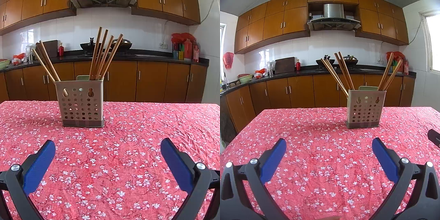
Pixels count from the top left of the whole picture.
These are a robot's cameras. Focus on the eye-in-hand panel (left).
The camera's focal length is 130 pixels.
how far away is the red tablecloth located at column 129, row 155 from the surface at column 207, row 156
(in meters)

The 3D distance between the surface at column 207, row 156 and the red tablecloth located at column 129, row 155 comes to 0.21 meters.

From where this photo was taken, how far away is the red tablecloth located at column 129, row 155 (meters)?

Along the camera's viewing axis, the red tablecloth located at column 129, row 155 is 0.28 meters out.

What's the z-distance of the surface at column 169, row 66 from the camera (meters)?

The range from the camera to the surface at column 169, row 66 is 1.45 meters.

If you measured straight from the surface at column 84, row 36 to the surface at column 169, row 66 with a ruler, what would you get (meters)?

The Euclidean distance from the surface at column 84, row 36 to the surface at column 169, row 66 measures 1.35 meters.

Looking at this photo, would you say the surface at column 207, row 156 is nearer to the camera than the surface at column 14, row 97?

yes

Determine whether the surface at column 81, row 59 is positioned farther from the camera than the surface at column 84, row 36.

no

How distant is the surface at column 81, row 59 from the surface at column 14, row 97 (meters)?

Going straight from the surface at column 14, row 97 to the surface at column 81, row 59 covers 1.21 meters.

